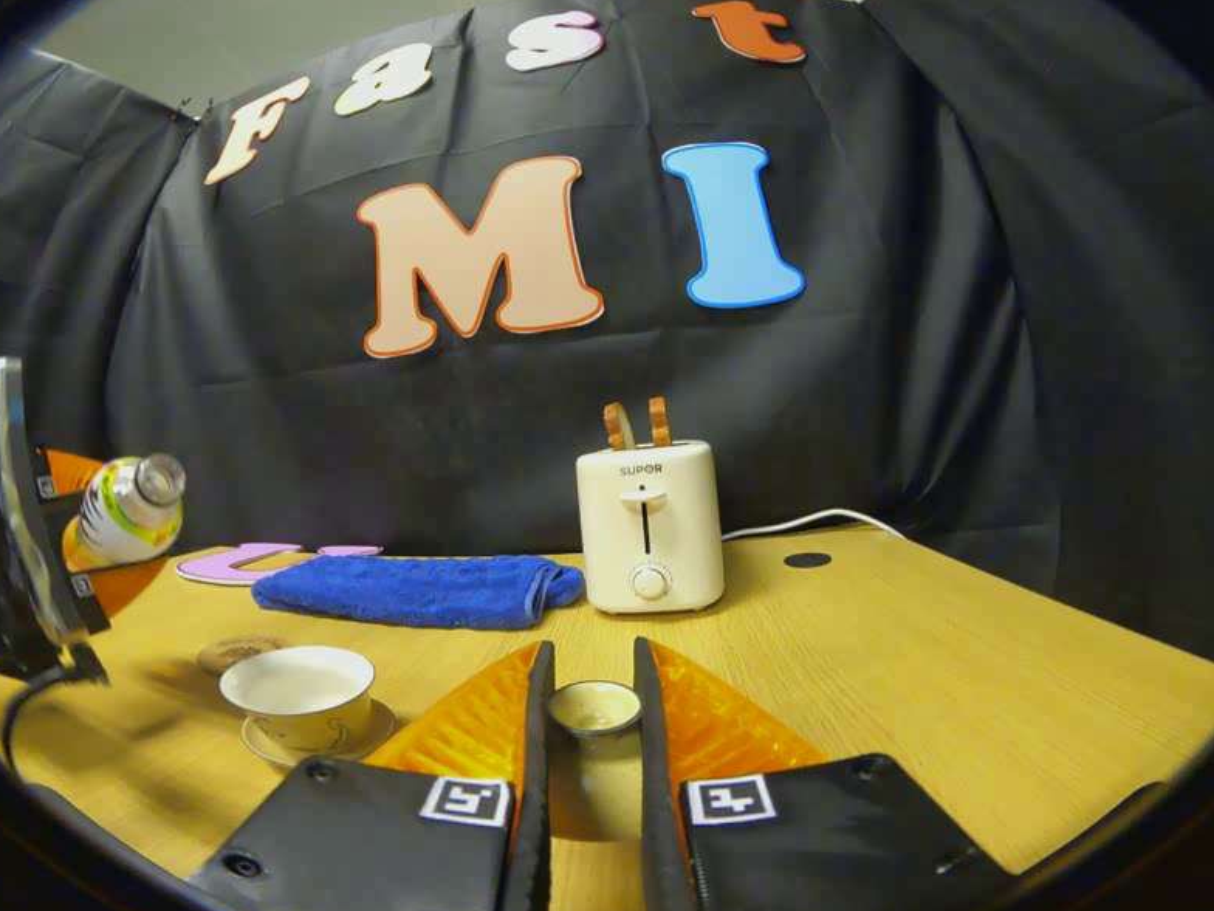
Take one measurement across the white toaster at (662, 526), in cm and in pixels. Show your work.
True span ~ 13.0 cm
Edges: (580, 534), (719, 522)
Span in pixels = sqrt((719 - 580)**2 + (534 - 522)**2) = 140 px
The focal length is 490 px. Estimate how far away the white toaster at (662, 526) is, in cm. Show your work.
Depth = focal length * true span / span in pixels = 490 * 13.0 / 140 = 45.5 cm
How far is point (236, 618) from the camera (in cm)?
42.7
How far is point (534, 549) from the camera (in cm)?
77.3
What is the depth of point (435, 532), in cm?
79.6
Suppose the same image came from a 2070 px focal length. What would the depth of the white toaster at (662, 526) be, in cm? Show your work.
Depth = focal length * true span / span in pixels = 2070 * 13.0 / 140 = 192.2 cm
